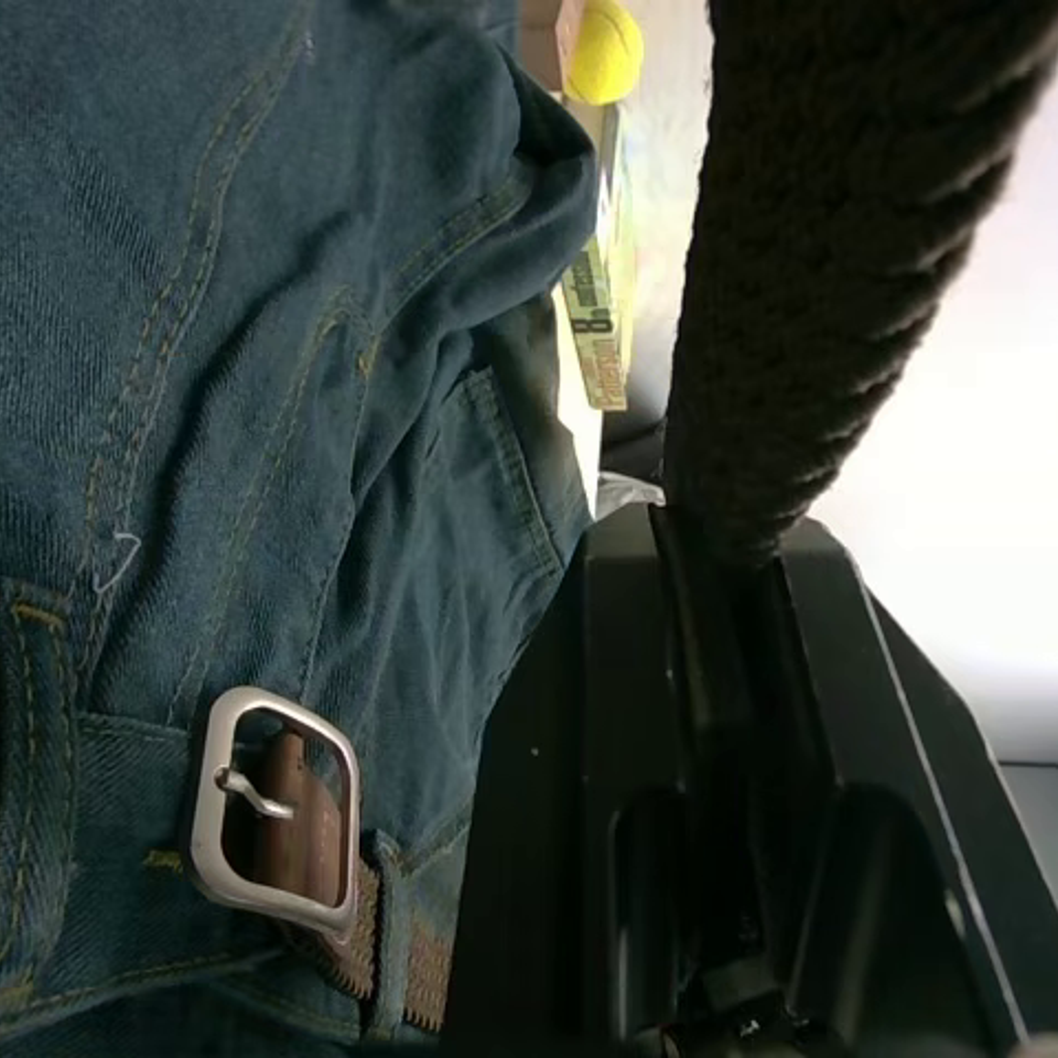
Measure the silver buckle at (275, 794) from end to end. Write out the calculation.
True size ≈ 4.2 cm
Opposite edges: (272, 916), (278, 698)
Apparent size = √((278 - 272)² + (916 - 698)²) = 218 px
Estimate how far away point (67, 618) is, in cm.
13.4
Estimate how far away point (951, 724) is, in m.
0.06
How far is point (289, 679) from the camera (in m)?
0.20
